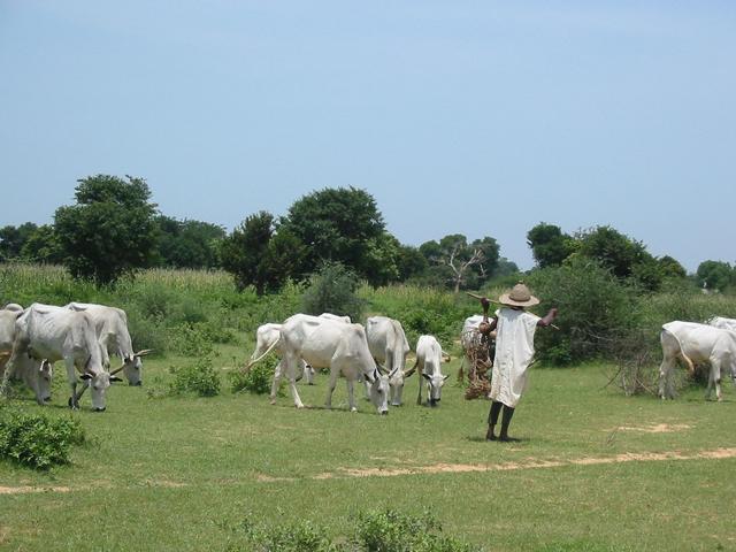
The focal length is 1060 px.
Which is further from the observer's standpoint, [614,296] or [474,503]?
[614,296]

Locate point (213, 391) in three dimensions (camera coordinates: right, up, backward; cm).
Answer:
(-310, -232, -2120)

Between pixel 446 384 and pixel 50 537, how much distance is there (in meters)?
18.2

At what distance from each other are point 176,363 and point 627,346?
11938mm

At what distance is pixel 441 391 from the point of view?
76.1ft

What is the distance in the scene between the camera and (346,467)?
13.2 meters

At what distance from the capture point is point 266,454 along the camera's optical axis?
1383 cm

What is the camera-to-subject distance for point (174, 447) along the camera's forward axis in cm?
1407

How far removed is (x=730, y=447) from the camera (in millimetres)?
16328

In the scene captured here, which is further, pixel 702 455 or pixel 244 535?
pixel 702 455

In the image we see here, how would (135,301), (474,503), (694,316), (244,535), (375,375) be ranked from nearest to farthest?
(244,535) < (474,503) < (375,375) < (694,316) < (135,301)

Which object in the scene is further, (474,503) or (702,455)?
(702,455)

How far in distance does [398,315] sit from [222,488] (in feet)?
90.3

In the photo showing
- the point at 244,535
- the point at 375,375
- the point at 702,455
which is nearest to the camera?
the point at 244,535

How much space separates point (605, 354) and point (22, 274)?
22.9m

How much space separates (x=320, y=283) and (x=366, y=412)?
54.2 feet

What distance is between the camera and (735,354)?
24062 mm

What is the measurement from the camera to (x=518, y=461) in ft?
46.4

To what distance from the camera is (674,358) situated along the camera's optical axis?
78.7 ft

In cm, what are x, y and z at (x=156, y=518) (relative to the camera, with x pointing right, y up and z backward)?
(-197, -226, -987)

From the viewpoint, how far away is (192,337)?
105 ft

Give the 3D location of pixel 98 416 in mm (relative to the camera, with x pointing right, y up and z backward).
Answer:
(-4359, -2277, -17109)

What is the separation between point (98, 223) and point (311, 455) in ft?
105
